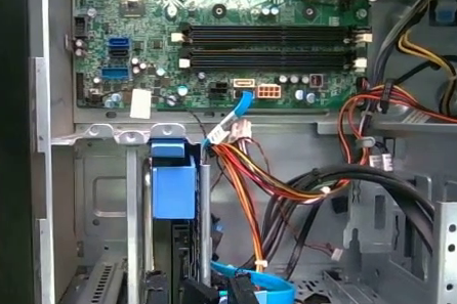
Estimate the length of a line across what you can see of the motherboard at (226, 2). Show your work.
Physical size ≈ 24.5 cm
Endpoints: (74, 2), (368, 2)
Size in the image = 368 - 74 = 294 px
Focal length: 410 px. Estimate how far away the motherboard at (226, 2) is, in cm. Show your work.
Distance from the camera = focal length * physical size / size in the image = 410 * 24.5 / 294 = 34.2 cm
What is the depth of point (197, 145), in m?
0.21
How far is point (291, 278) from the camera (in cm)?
35.9
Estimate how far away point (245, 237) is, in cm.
36.3
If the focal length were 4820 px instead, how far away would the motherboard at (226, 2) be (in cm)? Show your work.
Distance from the camera = focal length * physical size / size in the image = 4820 * 24.5 / 294 = 401.7 cm
